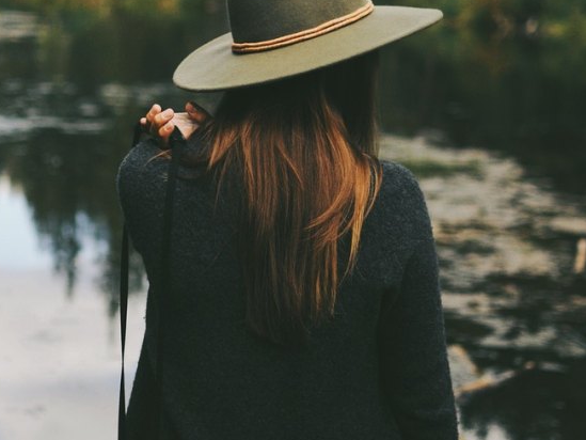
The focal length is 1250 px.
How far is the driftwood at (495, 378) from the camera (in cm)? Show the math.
Edge pixels: (455, 392), (535, 364)
Real span ≈ 40.6 cm
Span in the image = √((535 − 455)² + (392 − 364)²) = 85 px
Distance from the camera = focal length × real span ÷ span in the image = 1250 × 40.6 ÷ 85 = 597.1 cm
